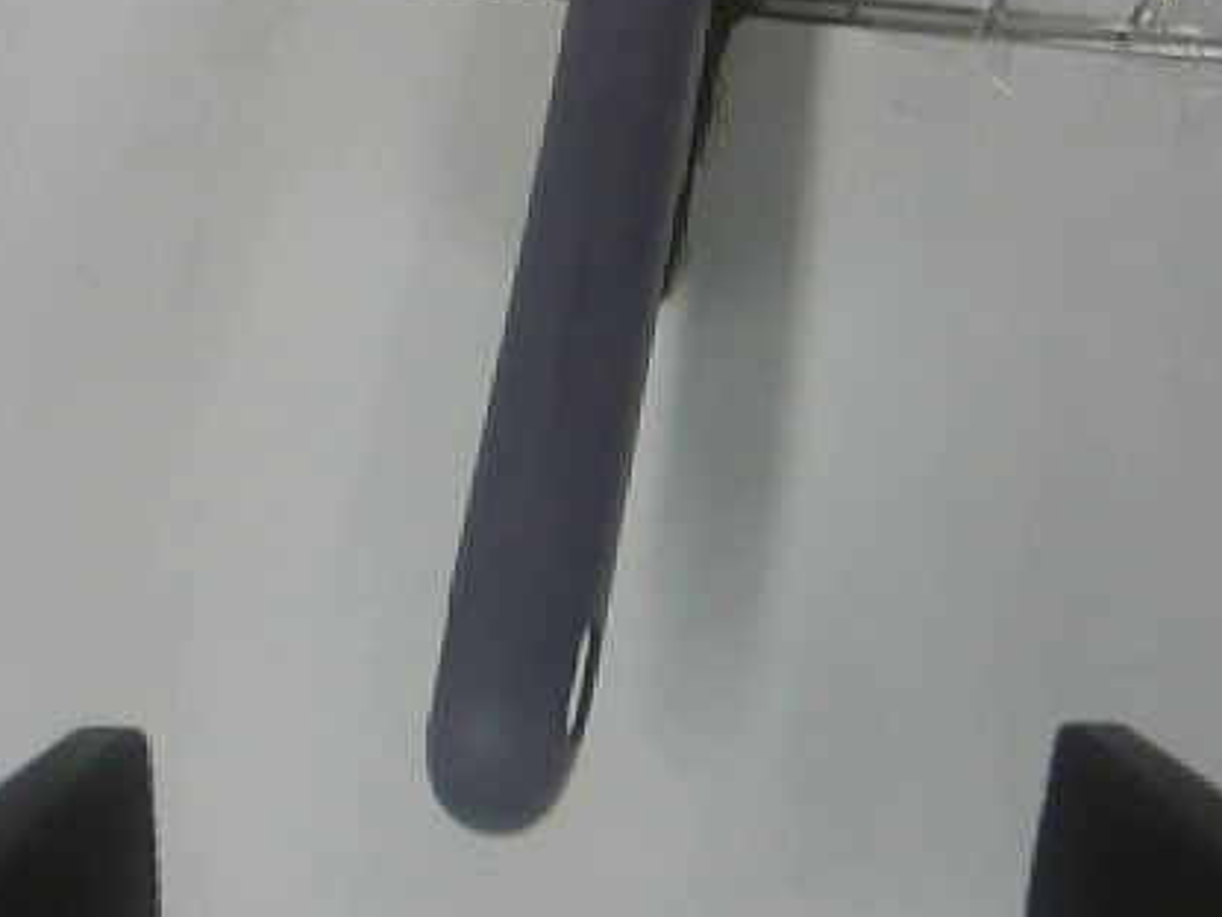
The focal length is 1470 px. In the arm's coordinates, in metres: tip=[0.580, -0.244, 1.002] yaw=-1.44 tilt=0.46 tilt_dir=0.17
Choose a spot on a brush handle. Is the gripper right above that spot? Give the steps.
Brush handle: at (518, 662)
Going straight down, the gripper lands at: (590, 699)
Offset right in the picture ≈ -0.012 m
Offset up in the picture ≈ 0.006 m
Picture right, in the arm's axes = (cos(yaw), sin(yaw)) = (cos(-1.44), sin(-1.44)) = (0.130, -0.991)
Picture up, in the arm's axes = (-sin(yaw), cos(yaw)) = (0.991, 0.130)
Move = offset right × picture right + offset up × picture up = -0.012 × (0.130, -0.991) + 0.006 × (0.991, 0.130) = (0.004, 0.013) m
Target = tip + move = (0.580, -0.244) + (0.004, 0.013) = (0.584, -0.231) m
Distance to move = √(0.004² + 0.013²) = 0.014 m
Lined up (within 0.02 m)? 0.014 < 0.02, so yes
